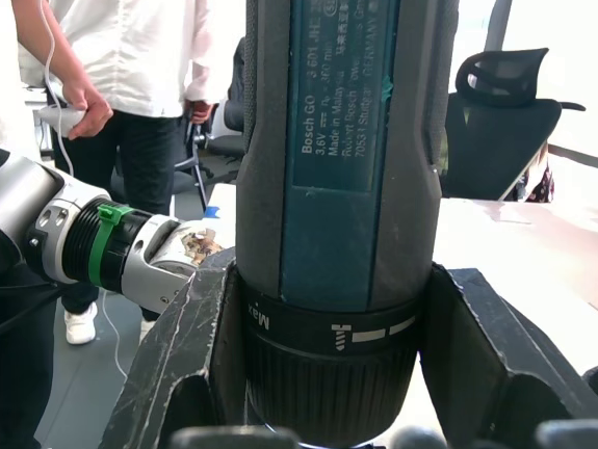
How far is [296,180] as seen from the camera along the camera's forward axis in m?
0.07

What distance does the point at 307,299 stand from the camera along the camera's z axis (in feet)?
0.23

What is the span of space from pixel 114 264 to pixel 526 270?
439mm

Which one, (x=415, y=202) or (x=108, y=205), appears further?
(x=108, y=205)

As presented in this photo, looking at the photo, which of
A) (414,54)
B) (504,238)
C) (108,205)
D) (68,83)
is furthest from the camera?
(68,83)

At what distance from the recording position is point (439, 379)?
78 millimetres

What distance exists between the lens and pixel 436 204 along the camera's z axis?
0.229ft

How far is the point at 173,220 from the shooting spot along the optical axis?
250 mm

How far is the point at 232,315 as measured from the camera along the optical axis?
0.235 ft

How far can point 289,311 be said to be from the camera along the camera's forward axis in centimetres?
7.2

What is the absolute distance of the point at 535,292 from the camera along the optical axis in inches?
16.43

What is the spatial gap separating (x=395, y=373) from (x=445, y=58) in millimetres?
58

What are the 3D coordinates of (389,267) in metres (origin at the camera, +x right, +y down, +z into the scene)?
(0.015, 0.007, 0.069)

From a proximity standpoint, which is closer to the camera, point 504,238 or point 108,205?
point 108,205

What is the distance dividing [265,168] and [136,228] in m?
0.19

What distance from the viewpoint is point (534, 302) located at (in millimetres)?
398

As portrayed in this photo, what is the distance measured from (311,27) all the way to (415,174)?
0.03 meters

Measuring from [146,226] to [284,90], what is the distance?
0.20 metres

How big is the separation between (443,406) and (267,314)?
0.123 ft

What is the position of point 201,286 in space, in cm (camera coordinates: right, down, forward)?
(-1.8, 1.1, 7.4)

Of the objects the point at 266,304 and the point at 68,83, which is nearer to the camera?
the point at 266,304

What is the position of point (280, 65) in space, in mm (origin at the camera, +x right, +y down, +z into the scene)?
(-3, -24, 62)

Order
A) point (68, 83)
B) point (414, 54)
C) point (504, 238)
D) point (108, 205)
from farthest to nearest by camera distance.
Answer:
point (68, 83)
point (504, 238)
point (108, 205)
point (414, 54)
